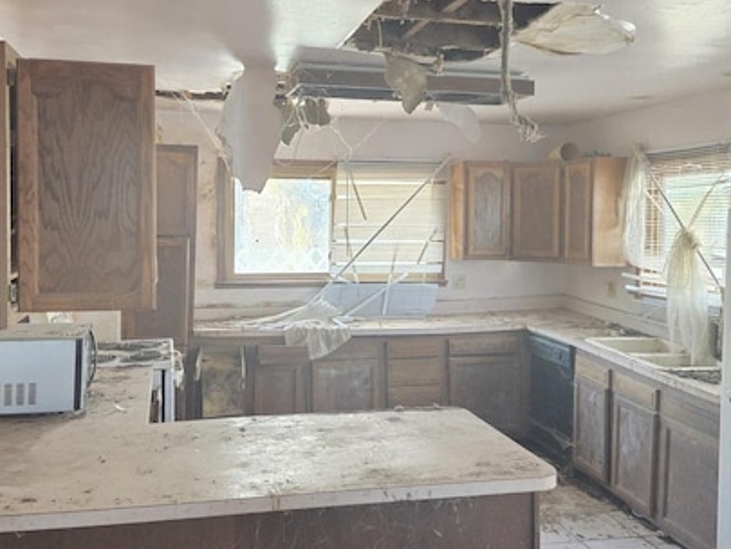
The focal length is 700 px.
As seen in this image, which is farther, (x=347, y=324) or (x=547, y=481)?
(x=347, y=324)

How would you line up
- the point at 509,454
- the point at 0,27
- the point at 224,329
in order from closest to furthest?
1. the point at 509,454
2. the point at 0,27
3. the point at 224,329

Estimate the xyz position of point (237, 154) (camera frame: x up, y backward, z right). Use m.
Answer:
(0.58, -3.32, -0.61)

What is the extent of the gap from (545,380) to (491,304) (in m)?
0.90

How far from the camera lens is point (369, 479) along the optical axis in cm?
185

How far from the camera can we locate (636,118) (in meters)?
4.49

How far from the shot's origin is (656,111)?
429 cm

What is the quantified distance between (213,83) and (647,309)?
2.96 metres

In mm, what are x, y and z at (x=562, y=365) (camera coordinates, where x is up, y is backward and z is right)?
(-558, -4418, 1217)

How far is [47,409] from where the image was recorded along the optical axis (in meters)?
2.42

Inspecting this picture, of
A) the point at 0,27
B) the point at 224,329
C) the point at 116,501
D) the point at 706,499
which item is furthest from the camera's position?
the point at 224,329

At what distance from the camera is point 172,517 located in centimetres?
170

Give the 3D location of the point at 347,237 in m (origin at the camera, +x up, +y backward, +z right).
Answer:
(0.27, -5.05, -0.13)

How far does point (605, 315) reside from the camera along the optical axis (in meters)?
4.93

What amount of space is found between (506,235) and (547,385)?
1076 millimetres

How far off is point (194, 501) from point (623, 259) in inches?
139

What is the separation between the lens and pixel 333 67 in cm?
308

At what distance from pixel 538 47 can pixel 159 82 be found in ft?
6.68

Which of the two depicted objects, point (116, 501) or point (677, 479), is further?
point (677, 479)

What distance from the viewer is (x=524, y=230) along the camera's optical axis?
4952mm

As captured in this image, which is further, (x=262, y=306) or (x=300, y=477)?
(x=262, y=306)

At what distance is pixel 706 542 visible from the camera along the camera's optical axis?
326 centimetres

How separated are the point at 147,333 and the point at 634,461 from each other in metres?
2.78
